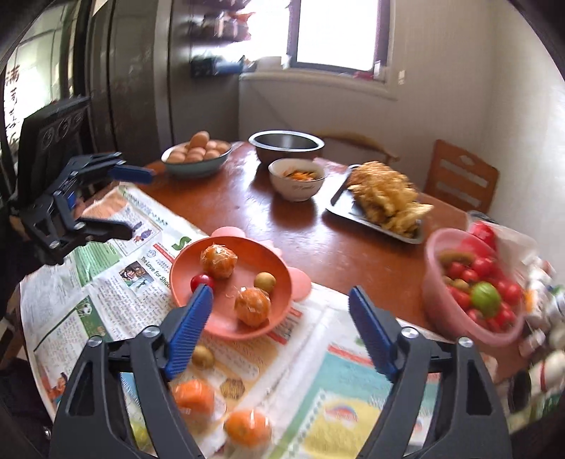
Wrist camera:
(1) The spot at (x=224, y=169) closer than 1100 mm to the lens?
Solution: Yes
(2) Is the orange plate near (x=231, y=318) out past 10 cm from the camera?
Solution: Yes
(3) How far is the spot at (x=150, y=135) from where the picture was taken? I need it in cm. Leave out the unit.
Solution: 77.0
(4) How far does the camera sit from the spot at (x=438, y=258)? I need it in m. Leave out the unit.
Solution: 0.271
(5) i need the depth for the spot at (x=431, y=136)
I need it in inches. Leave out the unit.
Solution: 34.7
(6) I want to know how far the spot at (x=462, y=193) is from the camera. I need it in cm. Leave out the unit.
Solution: 81.6
